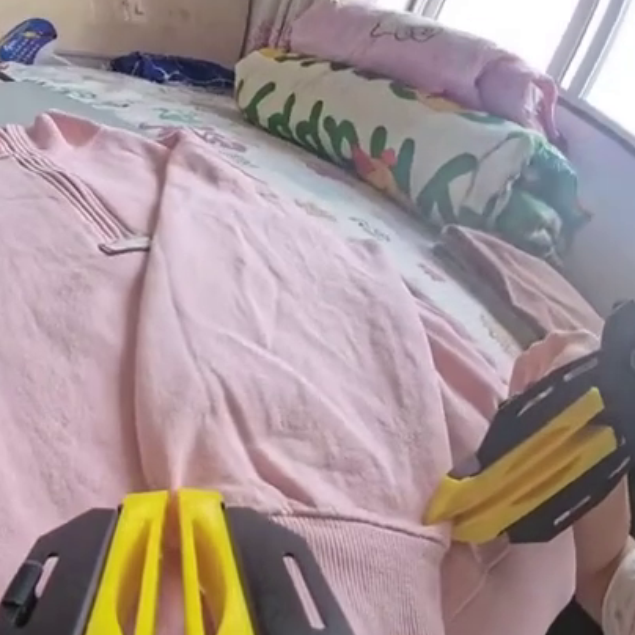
| pixel [569, 538] depth estimate | 284 millimetres |
| farther item, pixel [445, 318] vs pixel [29, 247] | pixel [445, 318] |
| estimated depth of pixel [2, 345] | 178 millimetres |
| camera-to-pixel [110, 104] distance | 883 millimetres |
| measured distance pixel [2, 345] to pixel [219, 143] | 673 millimetres |
| distance from pixel [110, 104] to pixel [569, 538] | 1057 millimetres |
| depth to pixel [407, 433] | 264 millimetres |
| pixel [219, 143] z distance from camera | 773 millimetres |
